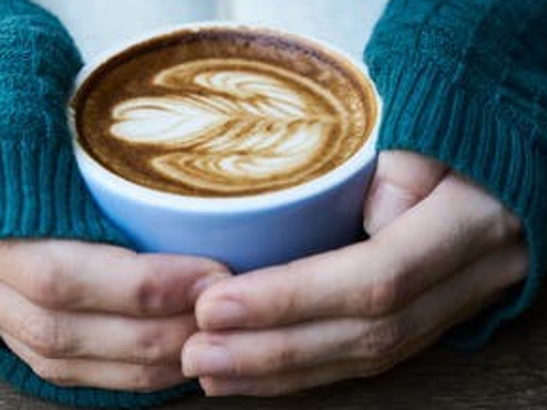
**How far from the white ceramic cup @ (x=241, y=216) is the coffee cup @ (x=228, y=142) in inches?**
2.0 inches.

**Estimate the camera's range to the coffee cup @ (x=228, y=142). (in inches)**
21.9 inches.

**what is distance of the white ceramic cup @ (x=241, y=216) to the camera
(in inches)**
20.1 inches.

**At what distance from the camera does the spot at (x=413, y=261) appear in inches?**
20.6 inches.

